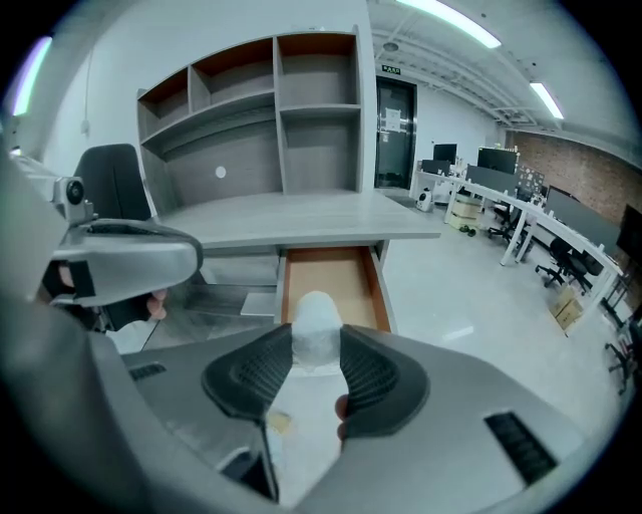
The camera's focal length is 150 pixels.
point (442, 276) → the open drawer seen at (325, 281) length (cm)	136.4
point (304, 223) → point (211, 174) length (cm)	60.9
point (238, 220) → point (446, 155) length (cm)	329.6
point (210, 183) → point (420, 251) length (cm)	186.7
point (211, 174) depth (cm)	53.8
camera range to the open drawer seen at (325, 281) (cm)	32.8
